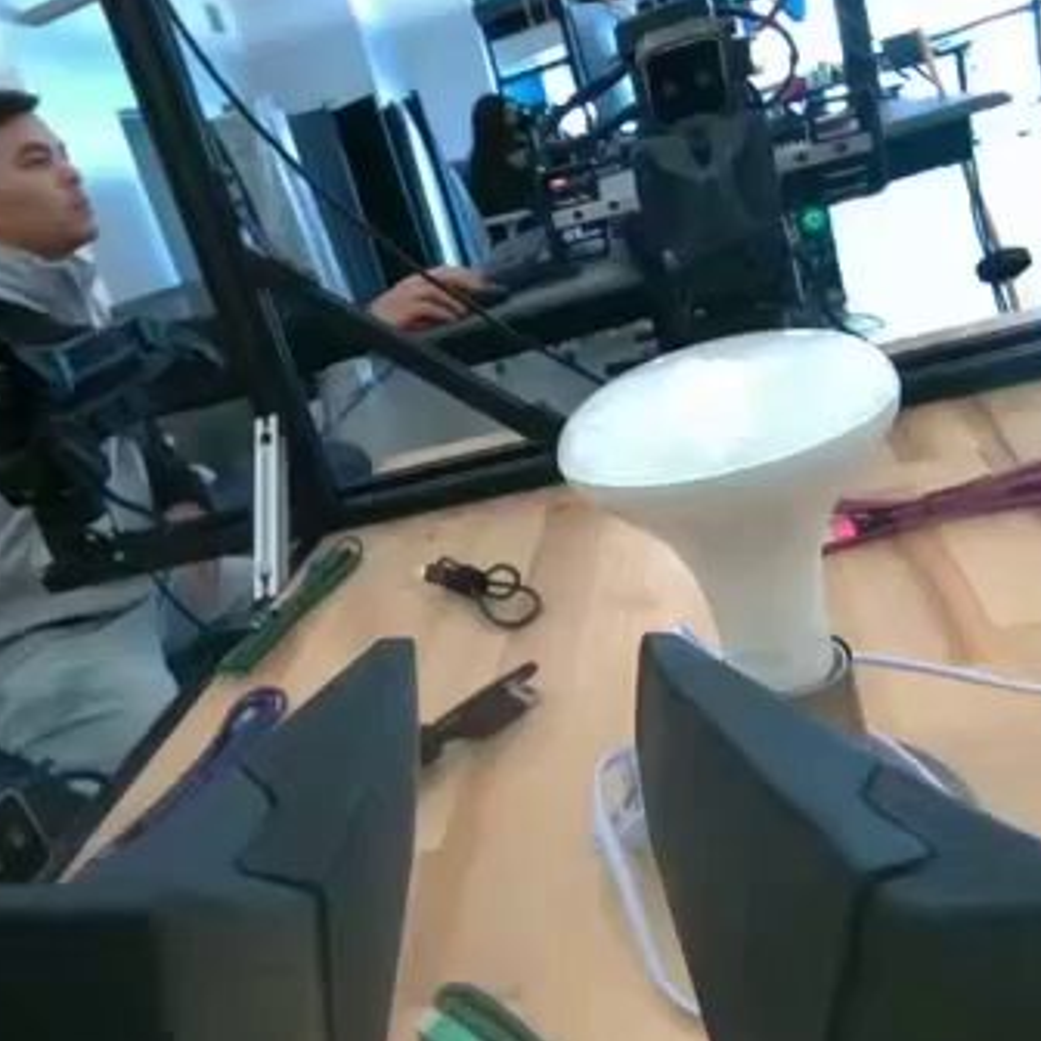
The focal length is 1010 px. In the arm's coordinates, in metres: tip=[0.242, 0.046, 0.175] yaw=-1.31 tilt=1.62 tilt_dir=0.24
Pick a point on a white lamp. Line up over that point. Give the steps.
White lamp: at (717, 447)
Going straight down, the gripper lands: below the image
Offset right in the image: about 0.054 m
Offset up in the image: about 0.147 m
Image right, in the arm's axes = (cos(yaw), sin(yaw)) = (cos(-1.31), sin(-1.31)) = (0.258, -0.966)
Image up, in the arm's axes = (-sin(yaw), cos(yaw)) = (0.966, 0.258)
Move = offset right * image right + offset up * image up = 0.054 * (0.258, -0.966) + 0.147 * (0.966, 0.258) = (0.156, -0.014) m
New position = tip + move = (0.242, 0.046) + (0.156, -0.014) = (0.398, 0.032) m
Distance to move = sqrt(0.156^2 + (-0.014)^2) = 0.157 m
Lined up already (within 0.02 m)? 0.157 >= 0.02, so no
